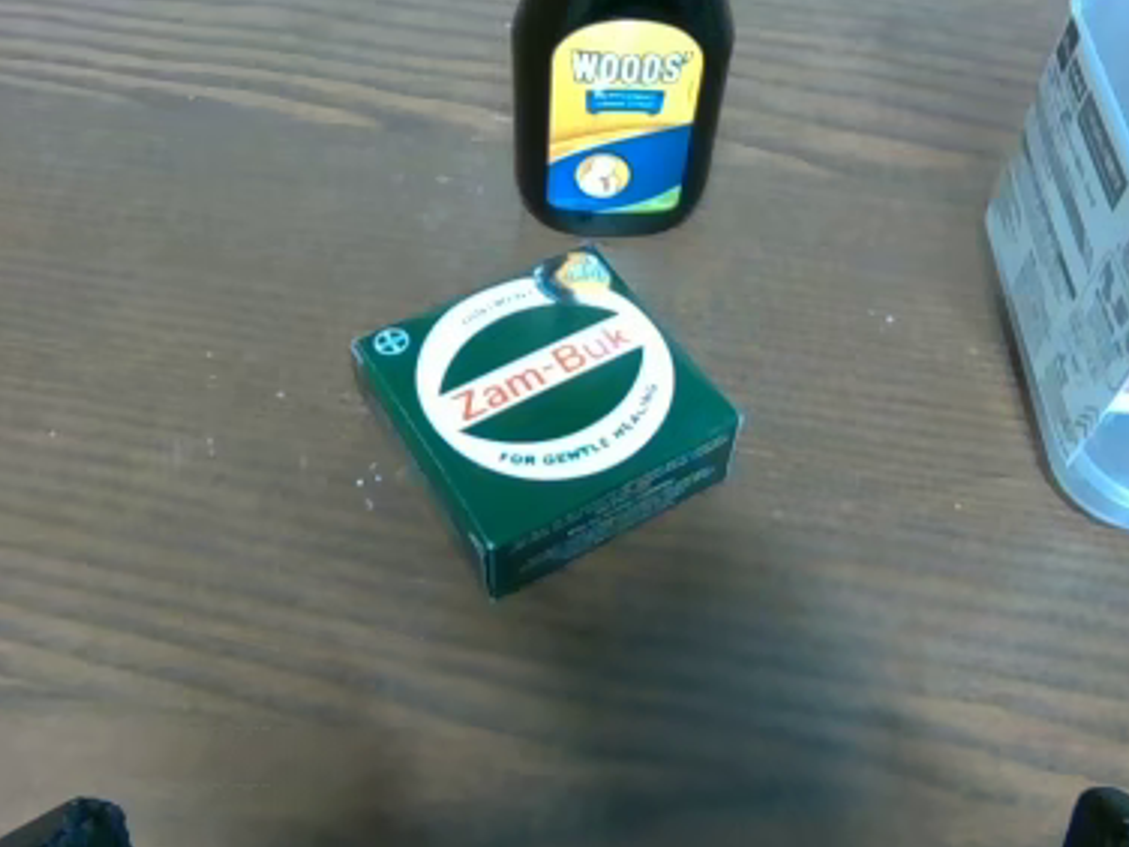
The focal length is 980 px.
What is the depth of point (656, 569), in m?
0.219
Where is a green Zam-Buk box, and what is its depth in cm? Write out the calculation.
Position in the image: (562, 421)
Endpoints: (422, 473), (667, 339)
Apparent size = √((667 − 422)² + (473 − 339)²) = 279 px
Real size ≈ 6.3 cm
Distance = focal length × real size / apparent size = 980 × 6.3 / 279 = 22.1 cm
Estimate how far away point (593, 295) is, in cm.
22.6
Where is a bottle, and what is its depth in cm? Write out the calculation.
Position in the image: (623, 22)
Endpoints: (514, 97), (722, 97)
Apparent size = 722 − 514 = 208 px
Real size ≈ 5.1 cm
Distance = focal length × real size / apparent size = 980 × 5.1 / 208 = 24.0 cm
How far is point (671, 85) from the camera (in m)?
0.232
